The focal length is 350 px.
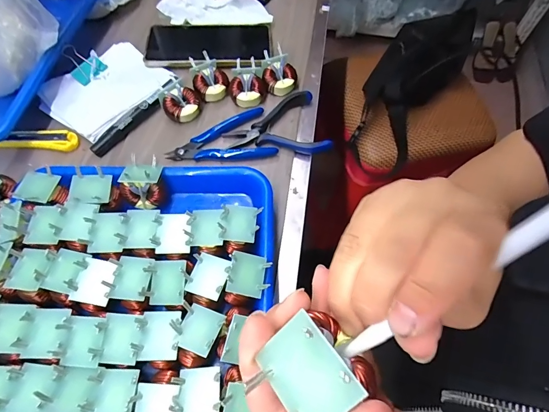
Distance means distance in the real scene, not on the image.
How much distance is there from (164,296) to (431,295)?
0.729 ft

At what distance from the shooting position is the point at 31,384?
25.0 cm

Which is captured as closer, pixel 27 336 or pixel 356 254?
pixel 356 254

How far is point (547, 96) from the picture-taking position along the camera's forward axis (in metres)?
1.430

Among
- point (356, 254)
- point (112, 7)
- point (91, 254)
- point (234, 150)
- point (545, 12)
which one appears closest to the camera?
point (356, 254)

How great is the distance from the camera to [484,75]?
1.433 meters

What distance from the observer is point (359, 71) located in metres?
0.725

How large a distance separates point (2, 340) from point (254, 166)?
0.266 metres

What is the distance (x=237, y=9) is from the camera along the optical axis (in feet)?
1.606

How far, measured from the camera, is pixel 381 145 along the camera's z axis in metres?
0.655

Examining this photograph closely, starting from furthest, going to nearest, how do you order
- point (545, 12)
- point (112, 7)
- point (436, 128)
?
point (545, 12) > point (436, 128) > point (112, 7)

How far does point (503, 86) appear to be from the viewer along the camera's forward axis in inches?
56.91

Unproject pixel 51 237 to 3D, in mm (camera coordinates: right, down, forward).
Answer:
(-191, 27, 298)

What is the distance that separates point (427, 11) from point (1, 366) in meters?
1.564

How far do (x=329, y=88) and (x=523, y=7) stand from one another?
3.770ft

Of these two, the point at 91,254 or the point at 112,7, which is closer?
the point at 91,254

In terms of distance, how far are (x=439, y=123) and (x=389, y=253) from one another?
0.639 meters

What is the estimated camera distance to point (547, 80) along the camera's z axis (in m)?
1.418

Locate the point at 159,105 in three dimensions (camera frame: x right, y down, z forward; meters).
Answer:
(-0.136, -0.119, 0.412)

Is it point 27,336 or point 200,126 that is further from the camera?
point 200,126

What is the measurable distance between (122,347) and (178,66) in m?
0.335

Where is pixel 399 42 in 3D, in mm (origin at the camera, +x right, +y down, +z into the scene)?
(235, -309, 656)

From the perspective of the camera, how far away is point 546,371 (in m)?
0.157
